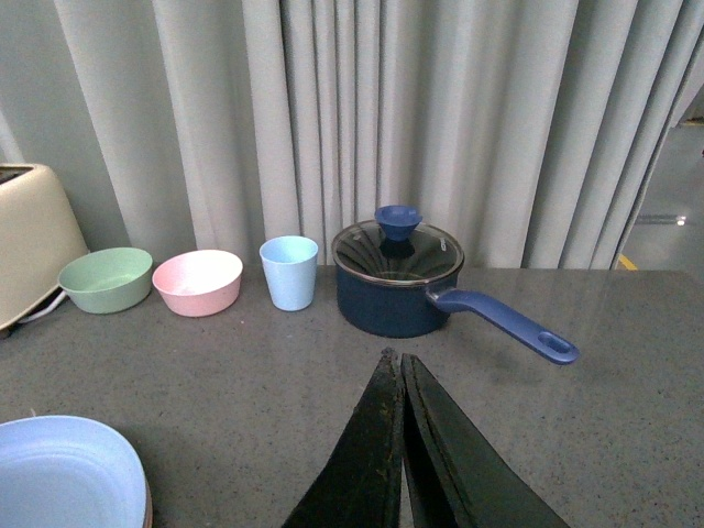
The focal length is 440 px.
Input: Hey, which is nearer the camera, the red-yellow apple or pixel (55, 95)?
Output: No red-yellow apple in view, so I can't say.
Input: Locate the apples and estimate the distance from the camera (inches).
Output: This photo doesn't show any apples.
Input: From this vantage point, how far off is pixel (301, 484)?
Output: 14.3 inches.
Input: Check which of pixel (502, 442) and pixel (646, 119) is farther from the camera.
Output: Pixel (646, 119).
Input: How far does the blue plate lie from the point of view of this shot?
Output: 14.2 inches.
